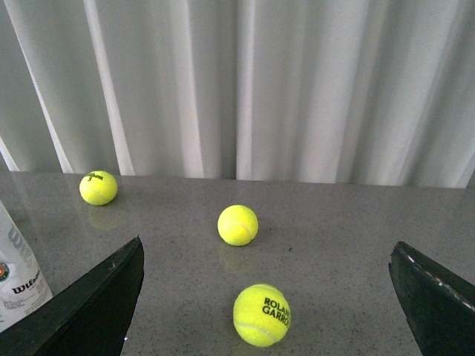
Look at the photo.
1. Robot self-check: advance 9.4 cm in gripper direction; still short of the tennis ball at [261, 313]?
yes
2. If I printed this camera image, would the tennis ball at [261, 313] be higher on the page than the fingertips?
No.
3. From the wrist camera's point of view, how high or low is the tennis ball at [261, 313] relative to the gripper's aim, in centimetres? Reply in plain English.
The up/down offset of the tennis ball at [261, 313] from the tool axis, in the tool frame, is 22.2 cm down.
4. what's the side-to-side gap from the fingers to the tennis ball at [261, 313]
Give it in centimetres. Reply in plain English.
Centering the tool tip on the tennis ball at [261, 313] calls for a sideways translation of 1.8 cm to the right.
